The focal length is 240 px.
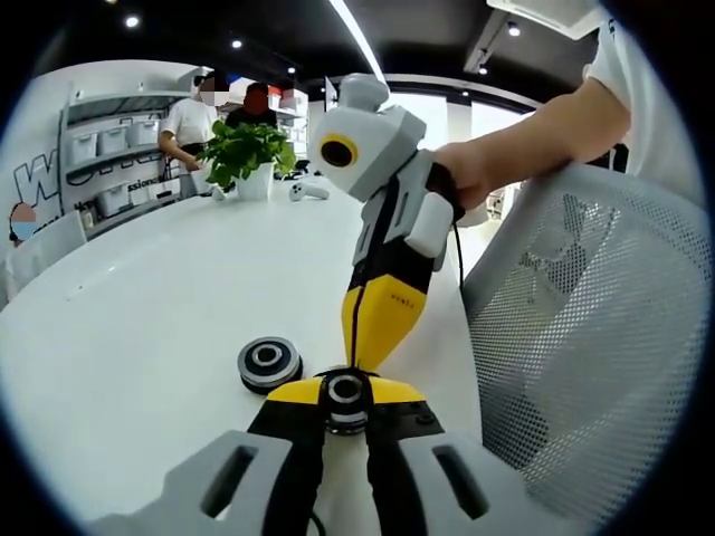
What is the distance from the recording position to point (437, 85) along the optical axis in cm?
393.1

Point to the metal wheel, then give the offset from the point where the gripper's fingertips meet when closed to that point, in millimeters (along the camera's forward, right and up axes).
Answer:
(345, 401), offset (-11, -7, -5)

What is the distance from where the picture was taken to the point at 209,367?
0.143 meters

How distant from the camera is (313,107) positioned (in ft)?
15.886

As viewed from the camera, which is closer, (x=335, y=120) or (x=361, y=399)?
(x=361, y=399)

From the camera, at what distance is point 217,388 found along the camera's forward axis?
12.9 cm

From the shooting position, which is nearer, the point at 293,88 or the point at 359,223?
the point at 359,223

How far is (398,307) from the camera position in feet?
0.357

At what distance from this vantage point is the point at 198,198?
0.942 m

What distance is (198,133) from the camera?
1.078 meters

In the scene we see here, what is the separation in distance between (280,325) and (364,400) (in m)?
0.115

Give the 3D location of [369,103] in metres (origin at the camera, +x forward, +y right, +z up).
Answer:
(0.131, 0.011, 0.116)

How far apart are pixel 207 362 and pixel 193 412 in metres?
0.047

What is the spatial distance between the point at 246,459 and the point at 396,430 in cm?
5.0

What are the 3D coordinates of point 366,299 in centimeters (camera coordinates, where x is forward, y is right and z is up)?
(11.6, 0.7, -1.4)

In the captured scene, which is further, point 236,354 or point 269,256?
point 269,256

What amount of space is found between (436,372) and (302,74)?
5692 millimetres

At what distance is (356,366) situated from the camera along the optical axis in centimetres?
11.0
